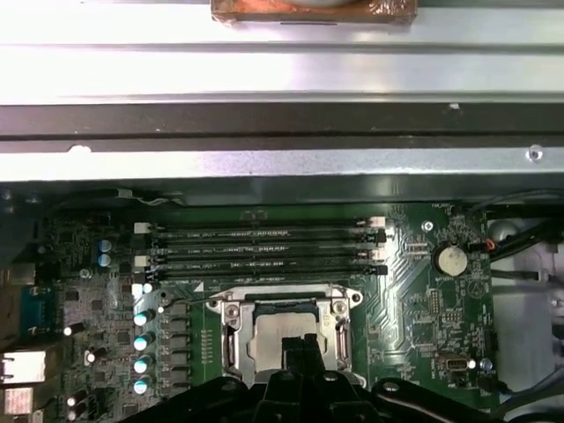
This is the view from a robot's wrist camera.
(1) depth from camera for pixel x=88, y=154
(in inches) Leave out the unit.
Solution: 3.3
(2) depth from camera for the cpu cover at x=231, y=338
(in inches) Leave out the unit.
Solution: 8.7
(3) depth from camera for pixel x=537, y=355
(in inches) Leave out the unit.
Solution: 9.9
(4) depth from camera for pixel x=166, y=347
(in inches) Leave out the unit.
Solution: 8.8
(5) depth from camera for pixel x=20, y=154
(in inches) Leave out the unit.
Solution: 3.3
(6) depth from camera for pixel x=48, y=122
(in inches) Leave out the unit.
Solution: 3.3
